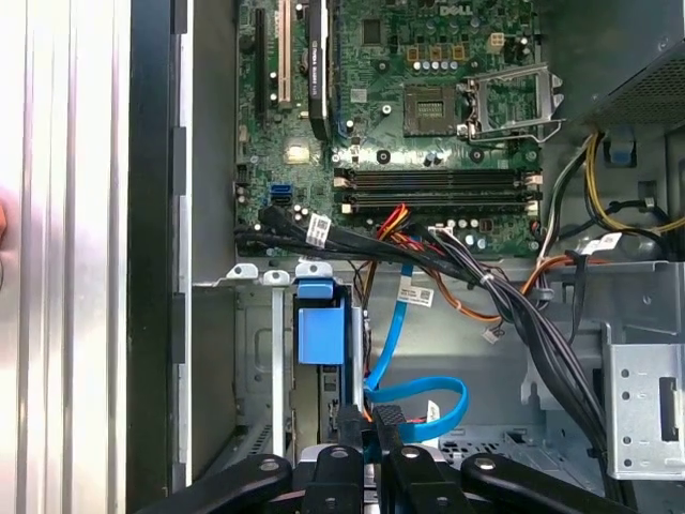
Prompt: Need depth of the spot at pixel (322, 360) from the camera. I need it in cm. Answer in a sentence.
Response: The camera sees the spot at pixel (322, 360) at a depth of 20.0 centimetres.

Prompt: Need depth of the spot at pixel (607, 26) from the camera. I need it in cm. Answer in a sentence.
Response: The camera sees the spot at pixel (607, 26) at a depth of 25.9 centimetres.

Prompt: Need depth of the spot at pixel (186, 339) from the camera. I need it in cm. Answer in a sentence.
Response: The camera sees the spot at pixel (186, 339) at a depth of 19.2 centimetres.

